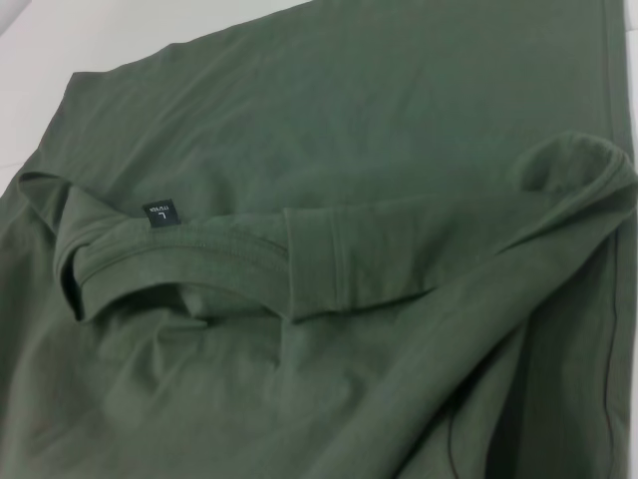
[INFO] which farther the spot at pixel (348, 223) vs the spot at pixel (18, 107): The spot at pixel (18, 107).
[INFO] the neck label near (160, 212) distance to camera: 15.9 inches.
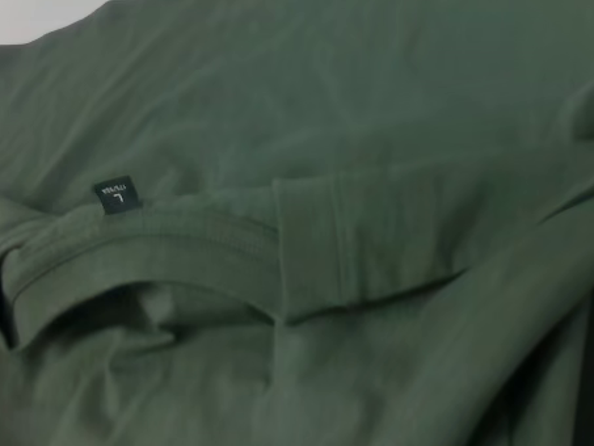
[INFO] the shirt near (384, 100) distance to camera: 14.5 inches.
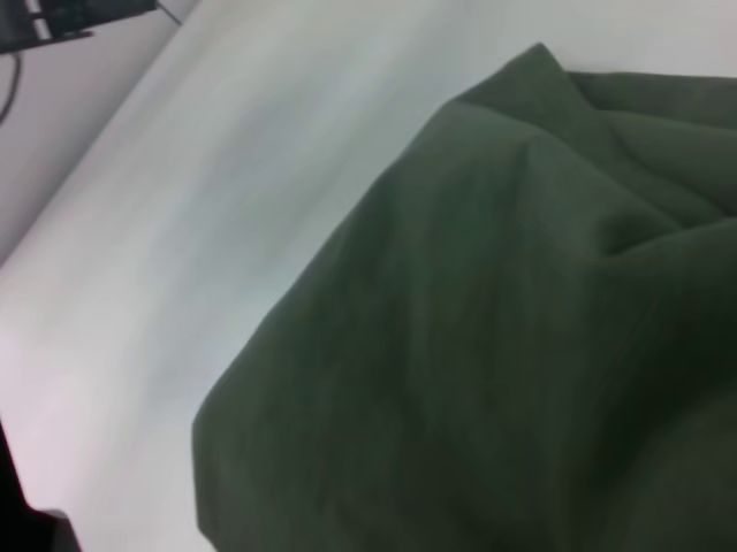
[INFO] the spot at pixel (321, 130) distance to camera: 17.8 inches.
